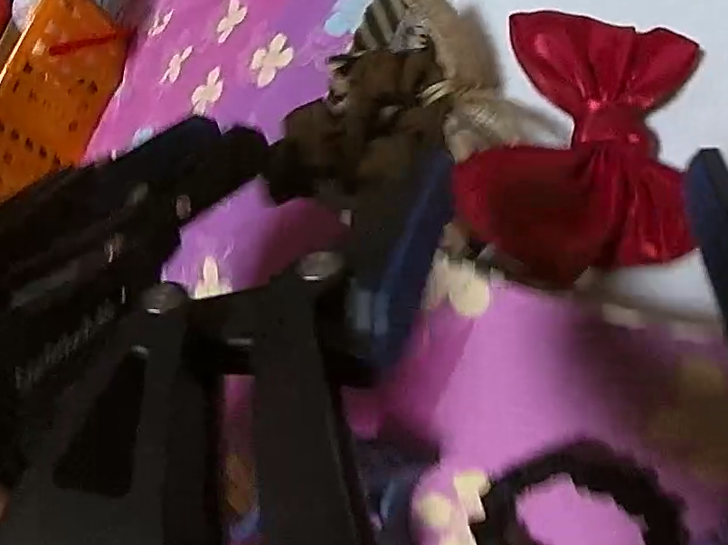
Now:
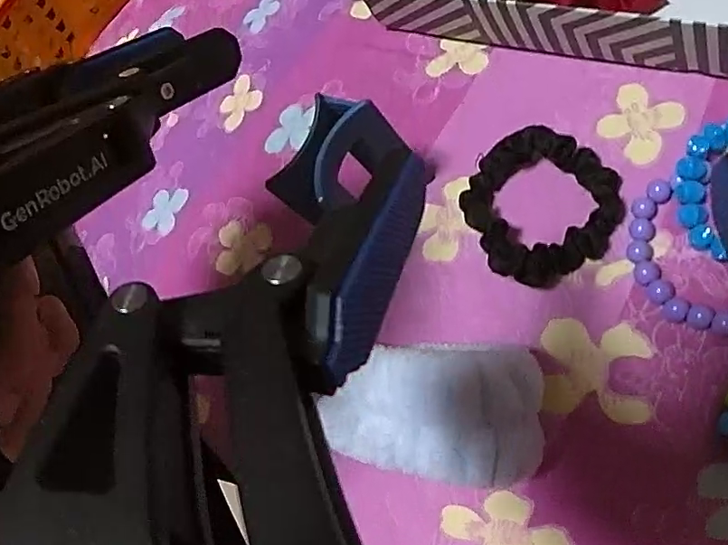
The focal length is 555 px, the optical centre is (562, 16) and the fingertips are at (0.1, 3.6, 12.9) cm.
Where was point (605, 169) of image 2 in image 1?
[664, 497]
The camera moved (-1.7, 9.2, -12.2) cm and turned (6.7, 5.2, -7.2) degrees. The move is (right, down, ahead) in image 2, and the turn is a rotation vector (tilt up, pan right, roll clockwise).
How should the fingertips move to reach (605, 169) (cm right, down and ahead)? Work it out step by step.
Same point in image 1: (664, 497)
Lens distortion: too large to triangulate
Depth ≈ 21.7 cm
Right of the camera ≈ 1.7 cm
Down from the camera ≈ 6.2 cm
From the fingertips = (right, down, depth) − fingertips = (1.7, 6.2, 21.7) − (0.1, 3.6, 12.9) = (1.6, 2.6, 8.8) cm
Would closing now pinch that exact spot? no
